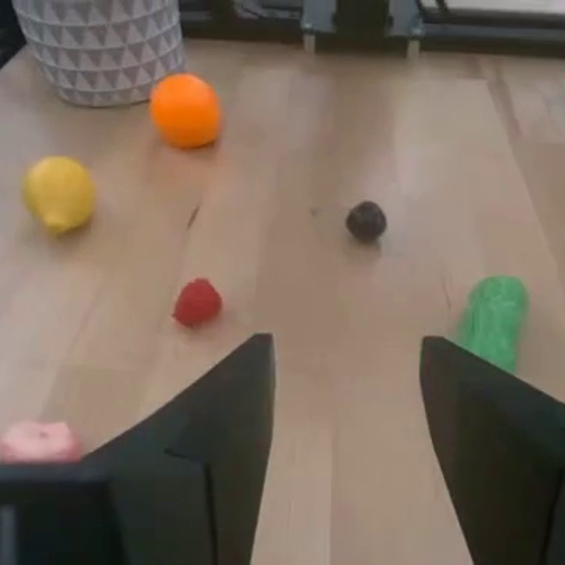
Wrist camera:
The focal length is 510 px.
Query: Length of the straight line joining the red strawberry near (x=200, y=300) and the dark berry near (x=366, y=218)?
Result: ~11.9 centimetres
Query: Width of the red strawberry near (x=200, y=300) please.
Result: ~2.7 centimetres
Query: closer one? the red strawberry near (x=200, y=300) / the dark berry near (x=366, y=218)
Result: the red strawberry
